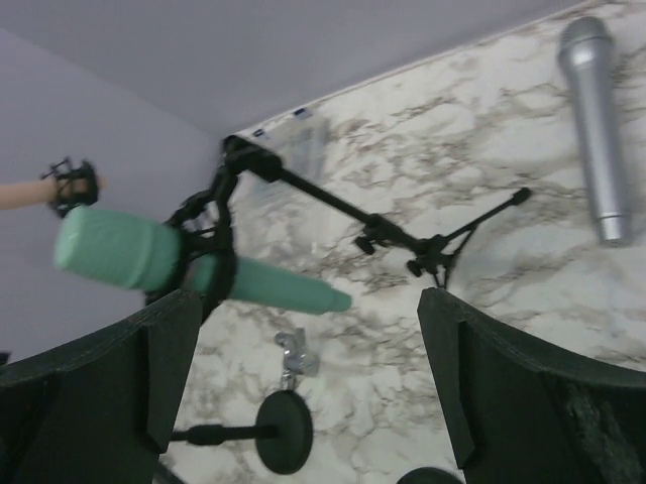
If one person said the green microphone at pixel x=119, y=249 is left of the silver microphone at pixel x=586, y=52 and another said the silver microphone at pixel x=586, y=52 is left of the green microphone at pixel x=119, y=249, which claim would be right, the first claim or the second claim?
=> the first claim
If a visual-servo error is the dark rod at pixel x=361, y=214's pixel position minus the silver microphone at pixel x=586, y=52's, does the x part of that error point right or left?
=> left
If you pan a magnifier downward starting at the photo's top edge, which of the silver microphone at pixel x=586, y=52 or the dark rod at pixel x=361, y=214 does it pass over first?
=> the silver microphone
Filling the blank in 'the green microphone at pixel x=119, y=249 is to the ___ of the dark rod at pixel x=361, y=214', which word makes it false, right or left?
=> right
